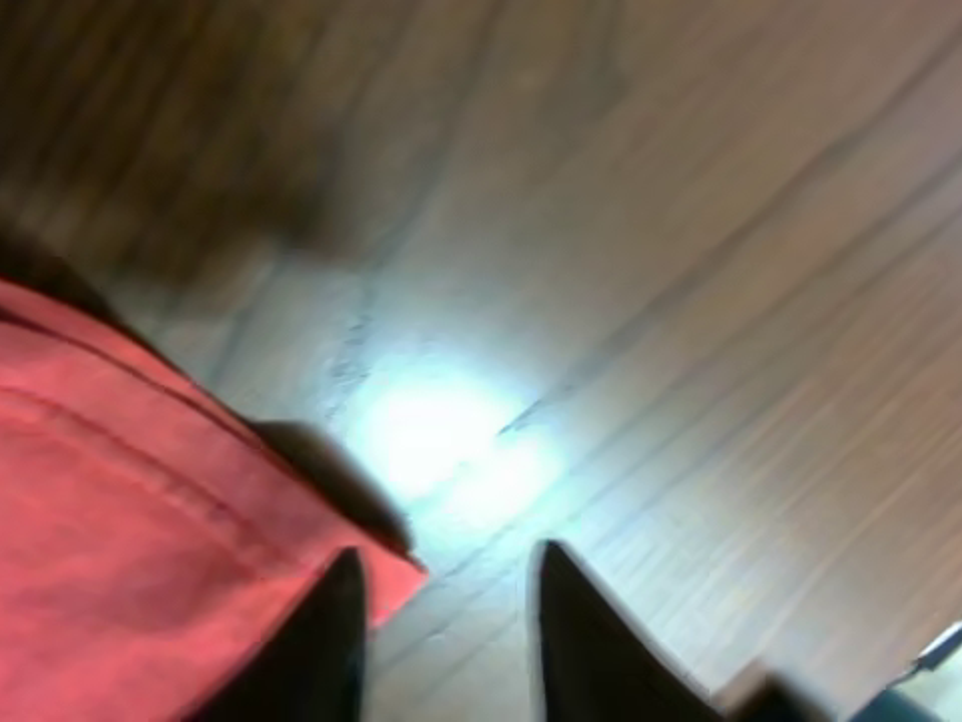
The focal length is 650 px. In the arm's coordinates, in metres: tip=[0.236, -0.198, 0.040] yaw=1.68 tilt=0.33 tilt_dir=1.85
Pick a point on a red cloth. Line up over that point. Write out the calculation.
Red cloth: at (73, 540)
Where the gripper would land: (369, 430)
Offset right in the image ≈ -0.060 m
Offset up in the image ≈ -0.013 m
Image right, in the arm's axes = (cos(yaw), sin(yaw)) = (cos(1.68), sin(1.68)) = (-0.109, 0.994)
Image up, in the arm's axes = (-sin(yaw), cos(yaw)) = (-0.994, -0.109)
Move = offset right × image right + offset up × image up = -0.060 × (-0.109, 0.994) + (-0.013) × (-0.994, -0.109) = (0.019, -0.058) m
Target = tip + move = (0.236, -0.198) + (0.019, -0.058) = (0.255, -0.256) m
Length of the move = √(0.019² + (-0.058)²) = 0.061 m
Lined up to begin with (within 0.02 m)? 0.061 ≥ 0.02, so no
